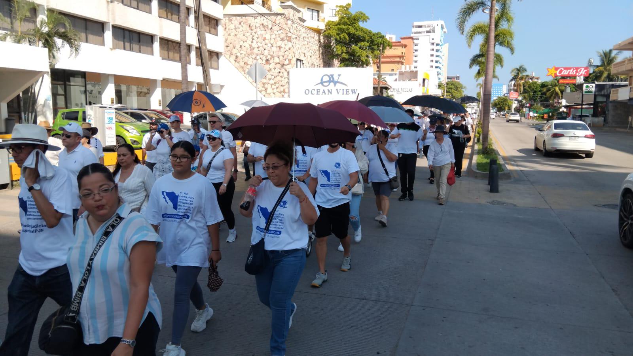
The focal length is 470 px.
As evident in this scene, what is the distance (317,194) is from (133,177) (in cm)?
213

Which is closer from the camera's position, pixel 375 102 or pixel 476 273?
pixel 476 273

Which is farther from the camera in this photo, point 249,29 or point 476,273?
point 249,29

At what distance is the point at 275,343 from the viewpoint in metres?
3.57

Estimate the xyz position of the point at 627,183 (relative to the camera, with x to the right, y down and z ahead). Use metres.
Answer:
(4.54, 0.08, 6.83)

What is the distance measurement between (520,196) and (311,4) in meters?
49.5

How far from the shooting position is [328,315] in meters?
4.61

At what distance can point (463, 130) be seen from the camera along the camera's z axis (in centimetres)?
1334

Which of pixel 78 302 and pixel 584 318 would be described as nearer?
pixel 78 302

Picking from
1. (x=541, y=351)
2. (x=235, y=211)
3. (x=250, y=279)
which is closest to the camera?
(x=541, y=351)

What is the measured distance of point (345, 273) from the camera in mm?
5824

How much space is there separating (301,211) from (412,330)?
5.47ft

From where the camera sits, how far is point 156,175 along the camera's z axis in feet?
27.1

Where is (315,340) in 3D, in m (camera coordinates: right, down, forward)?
(-0.01, 1.43, 4.11)

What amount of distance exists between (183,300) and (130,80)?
2995 cm

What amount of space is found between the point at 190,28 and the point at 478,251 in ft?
108

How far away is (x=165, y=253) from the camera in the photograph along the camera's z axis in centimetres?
372

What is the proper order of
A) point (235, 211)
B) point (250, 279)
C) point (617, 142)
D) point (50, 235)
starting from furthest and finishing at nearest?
point (617, 142) → point (235, 211) → point (250, 279) → point (50, 235)

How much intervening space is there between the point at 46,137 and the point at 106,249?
156cm

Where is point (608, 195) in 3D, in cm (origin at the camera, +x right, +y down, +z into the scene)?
(683, 41, 1093)

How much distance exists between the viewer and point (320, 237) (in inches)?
211

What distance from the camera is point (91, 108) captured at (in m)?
14.5

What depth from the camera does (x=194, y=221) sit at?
3.74 metres
